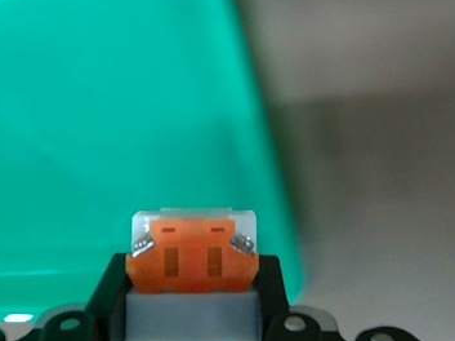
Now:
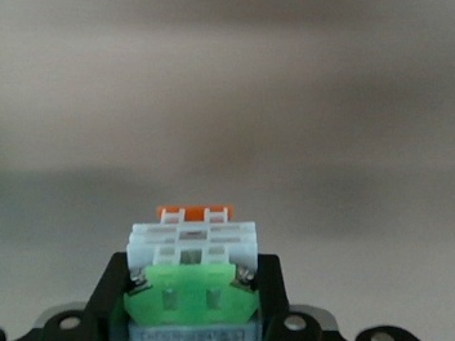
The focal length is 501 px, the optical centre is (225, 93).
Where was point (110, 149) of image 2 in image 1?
[436, 182]
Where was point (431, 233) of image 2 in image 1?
out of view
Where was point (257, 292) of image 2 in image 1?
on the gripper
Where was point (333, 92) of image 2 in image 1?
out of view
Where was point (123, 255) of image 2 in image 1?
on the gripper
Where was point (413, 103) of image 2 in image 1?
out of view
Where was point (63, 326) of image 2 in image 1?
on the gripper
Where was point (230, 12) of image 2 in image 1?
out of view
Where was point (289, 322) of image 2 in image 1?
on the gripper
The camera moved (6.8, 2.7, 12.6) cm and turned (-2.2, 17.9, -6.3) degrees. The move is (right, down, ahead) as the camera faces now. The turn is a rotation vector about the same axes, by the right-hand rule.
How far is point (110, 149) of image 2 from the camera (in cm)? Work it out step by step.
Same point in image 1: (436, 182)
Lens distortion: small
Corrected for the turn = (436, 182) rotated by (2.2, -17.9, 6.3) degrees = (259, 169)
Shift in x = 259 - 110 = 149 px
Pixels from centre = 259 - 225 = 34 px
Depth = (focal length * move right - pixels from centre * move ahead) / shift = (501 * 6.8 - 34 * 12.6) / 149 = (3406.8 - 428.4) / 149 = 2978.4 / 149 = 20.0 cm
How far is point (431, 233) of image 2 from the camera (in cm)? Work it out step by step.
Same point in image 1: out of view, so can't triangulate
Estimated depth ≈ 21.3 cm
